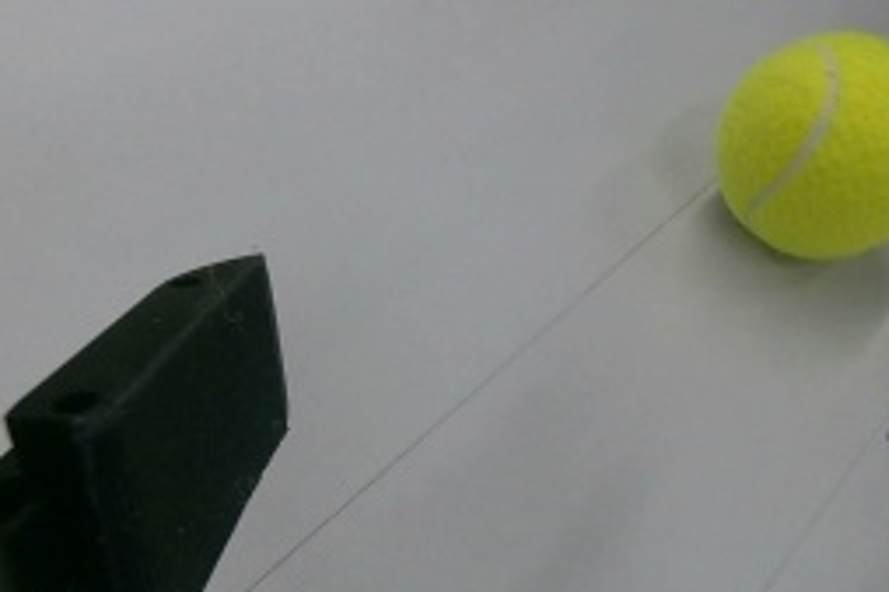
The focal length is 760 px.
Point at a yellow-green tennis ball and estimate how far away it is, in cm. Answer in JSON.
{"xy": [834, 127], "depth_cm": 20.4}
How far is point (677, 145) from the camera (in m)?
0.28
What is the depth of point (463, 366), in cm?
21.6
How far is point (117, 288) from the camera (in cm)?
22.0
